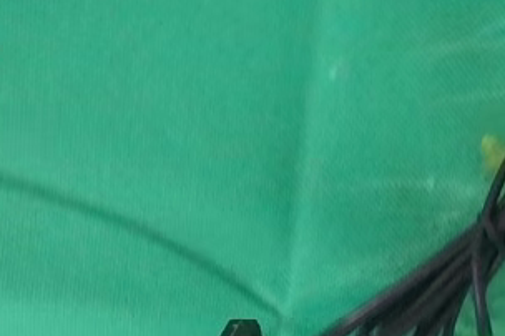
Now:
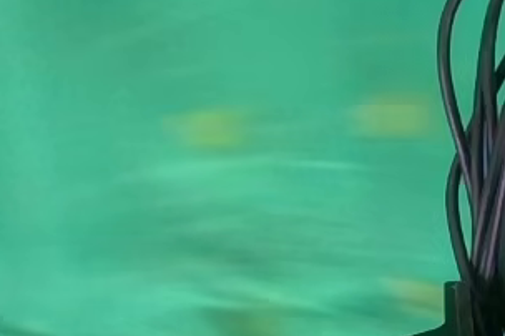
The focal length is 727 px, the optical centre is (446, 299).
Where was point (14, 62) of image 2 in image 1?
[354, 39]
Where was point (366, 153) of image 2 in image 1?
out of view
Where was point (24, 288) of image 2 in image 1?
[283, 261]
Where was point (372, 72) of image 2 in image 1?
out of view
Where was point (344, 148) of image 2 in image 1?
out of view
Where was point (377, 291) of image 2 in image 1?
out of view
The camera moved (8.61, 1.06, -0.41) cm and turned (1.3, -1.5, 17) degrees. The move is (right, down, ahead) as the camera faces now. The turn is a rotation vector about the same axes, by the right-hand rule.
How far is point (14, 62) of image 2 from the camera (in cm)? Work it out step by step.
In image 1: (354, 39)
Lens distortion: too large to triangulate
Depth ~ 20.9 cm
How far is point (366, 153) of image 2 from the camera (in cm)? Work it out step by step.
In image 1: out of view, so can't triangulate
Depth ~ 23.4 cm
